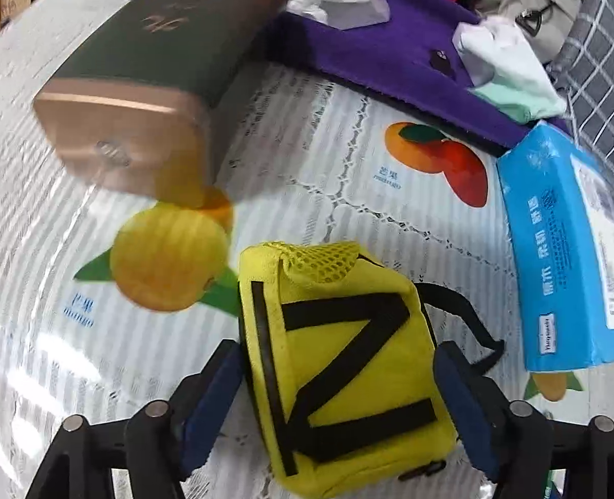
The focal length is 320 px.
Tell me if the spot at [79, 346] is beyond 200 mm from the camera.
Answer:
No
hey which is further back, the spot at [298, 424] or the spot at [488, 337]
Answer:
The spot at [488, 337]
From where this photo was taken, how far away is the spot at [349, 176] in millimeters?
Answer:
About 166 mm
